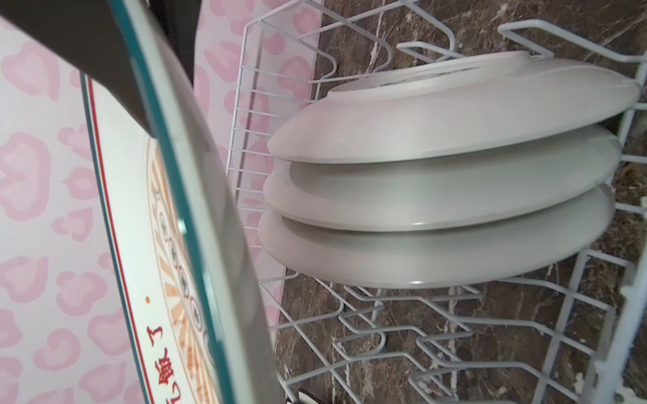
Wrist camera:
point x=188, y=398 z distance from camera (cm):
17
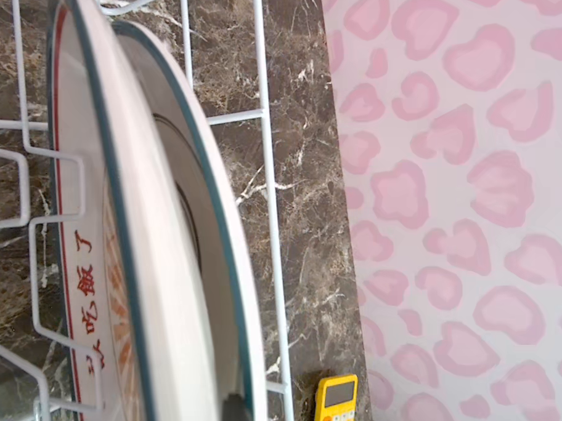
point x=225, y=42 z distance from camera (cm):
37
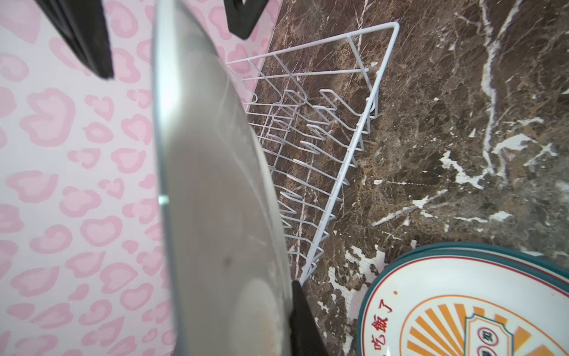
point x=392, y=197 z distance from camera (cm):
27
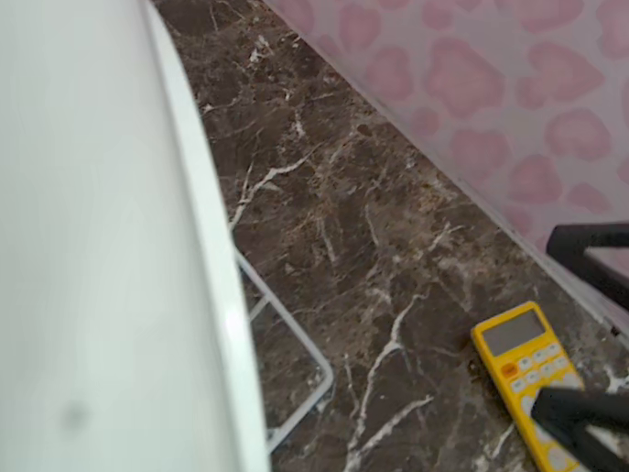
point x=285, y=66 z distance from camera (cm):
65
